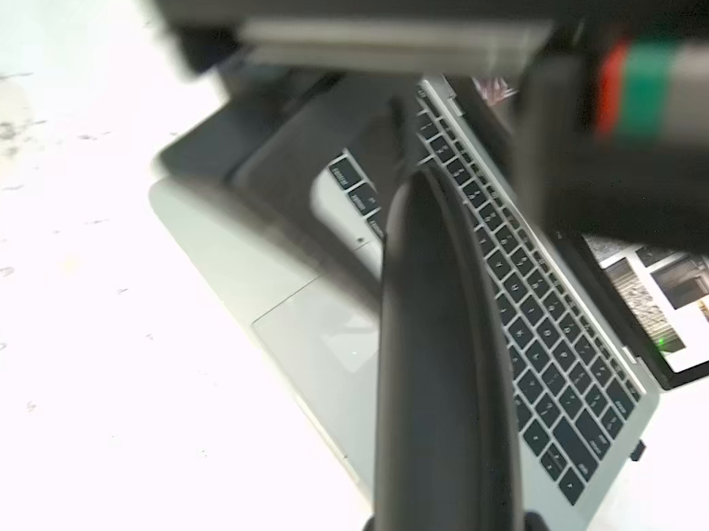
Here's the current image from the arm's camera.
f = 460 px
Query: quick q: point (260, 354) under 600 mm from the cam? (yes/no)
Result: Yes
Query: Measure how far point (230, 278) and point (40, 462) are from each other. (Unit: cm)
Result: 10.8 cm
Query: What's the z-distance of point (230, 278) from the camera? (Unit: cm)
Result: 27.0 cm
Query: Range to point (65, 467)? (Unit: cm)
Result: 22.8 cm
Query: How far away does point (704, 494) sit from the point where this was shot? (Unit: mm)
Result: 316 mm
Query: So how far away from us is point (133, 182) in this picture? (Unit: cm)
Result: 27.2 cm
